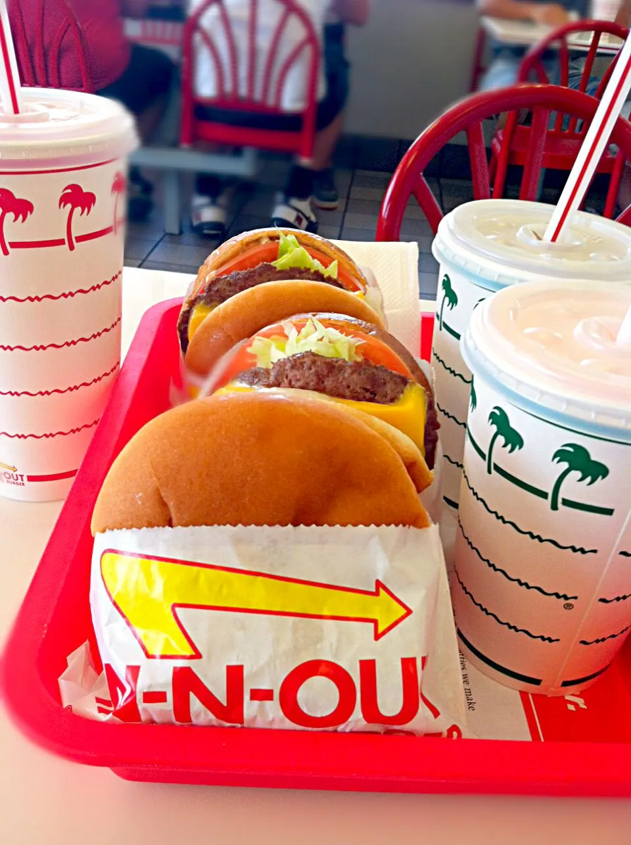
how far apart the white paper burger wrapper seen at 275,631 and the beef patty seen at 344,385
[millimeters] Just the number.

105

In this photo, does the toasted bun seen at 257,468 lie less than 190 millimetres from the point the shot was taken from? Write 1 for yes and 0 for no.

0

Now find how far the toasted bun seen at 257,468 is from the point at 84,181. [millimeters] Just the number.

143

